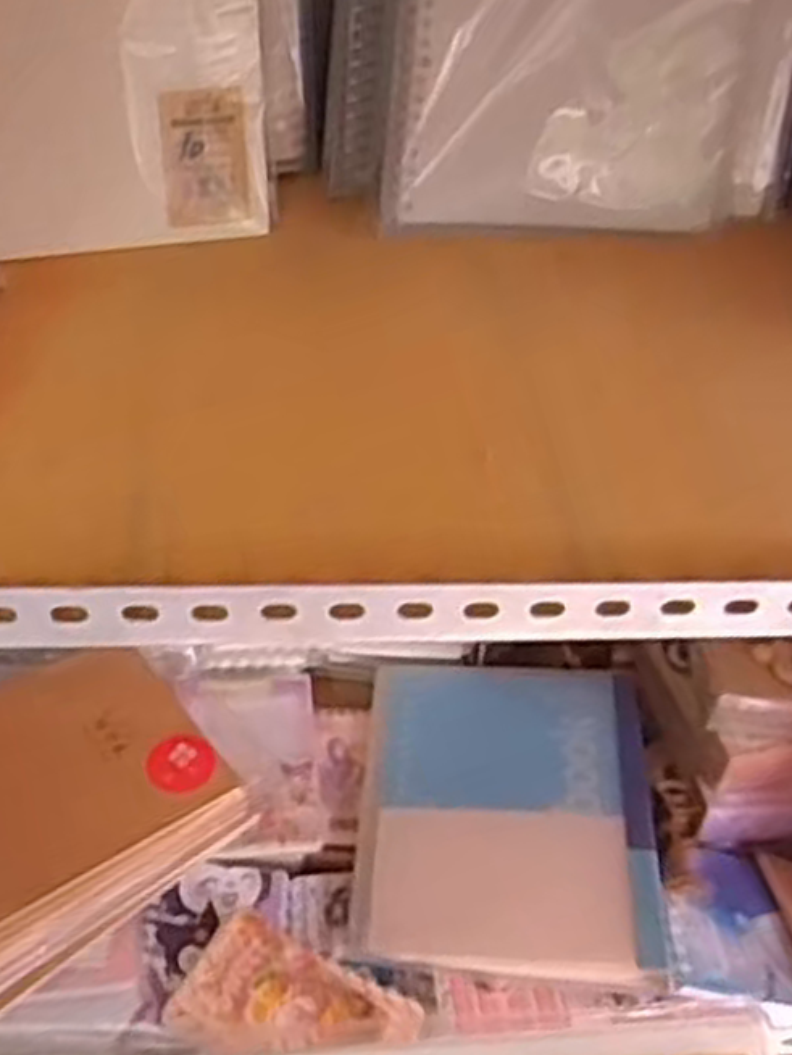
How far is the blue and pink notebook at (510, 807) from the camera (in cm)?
74.6
